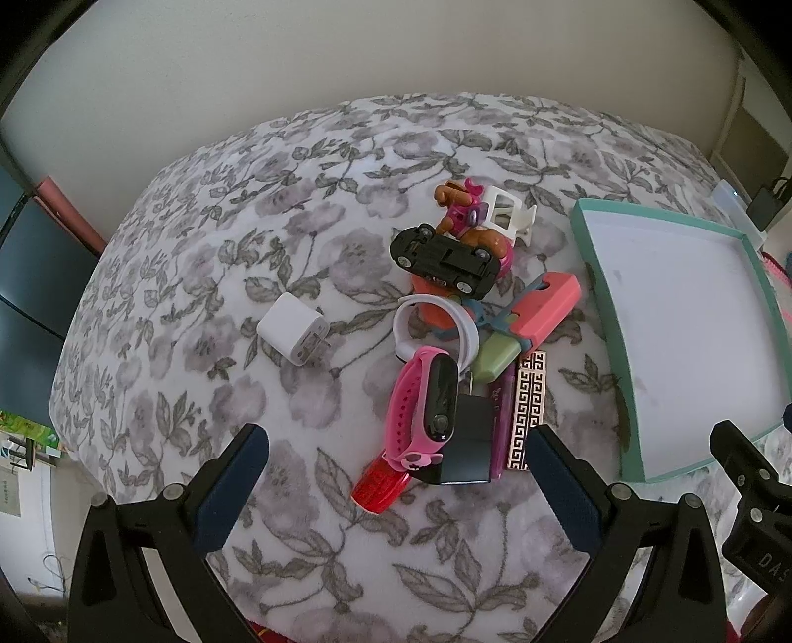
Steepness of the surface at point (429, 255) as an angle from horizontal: 2°
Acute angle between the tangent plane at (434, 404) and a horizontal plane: 23°
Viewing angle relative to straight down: 28°
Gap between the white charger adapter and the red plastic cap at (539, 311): 13.0 cm
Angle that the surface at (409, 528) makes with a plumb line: 90°
